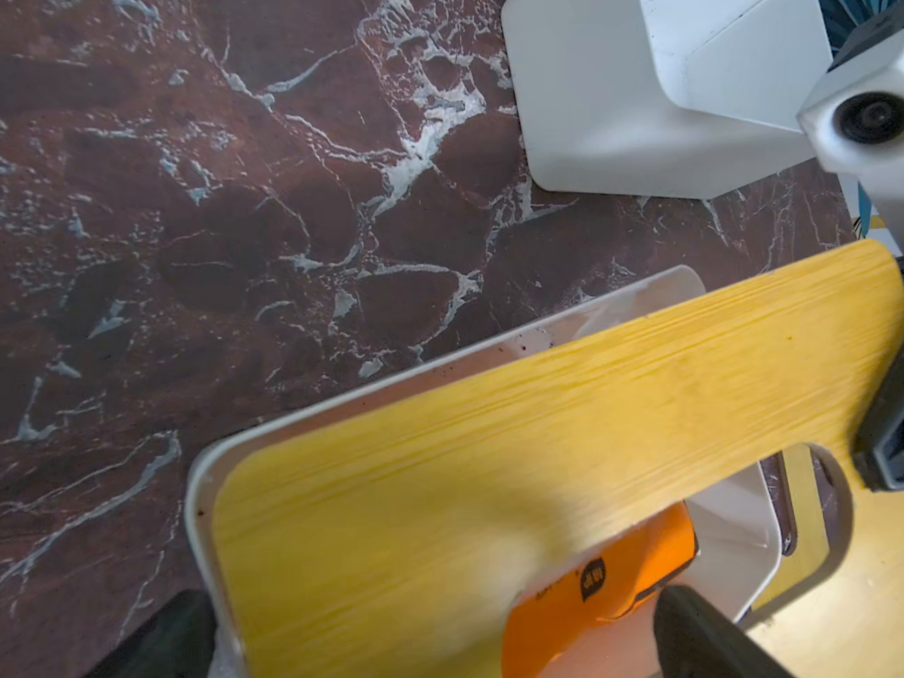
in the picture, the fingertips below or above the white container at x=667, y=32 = below
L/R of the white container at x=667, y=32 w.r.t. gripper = right
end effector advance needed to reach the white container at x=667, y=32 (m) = 0.36
